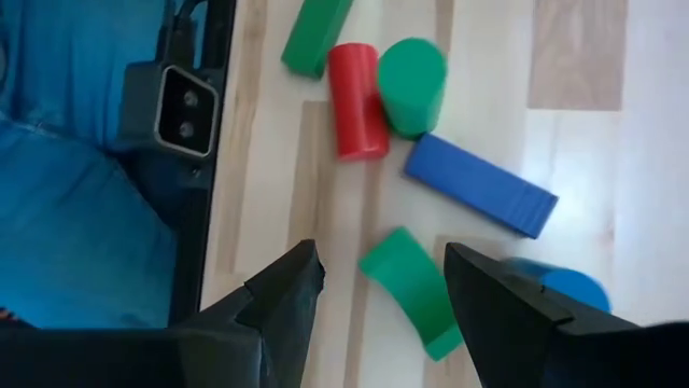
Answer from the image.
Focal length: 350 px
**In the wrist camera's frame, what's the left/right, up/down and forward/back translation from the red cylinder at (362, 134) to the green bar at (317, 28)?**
2.6 centimetres left, 6.6 centimetres up, 2.3 centimetres forward.

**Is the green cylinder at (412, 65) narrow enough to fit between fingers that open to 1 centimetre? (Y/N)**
N.

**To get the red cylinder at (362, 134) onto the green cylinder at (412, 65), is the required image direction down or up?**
Up.

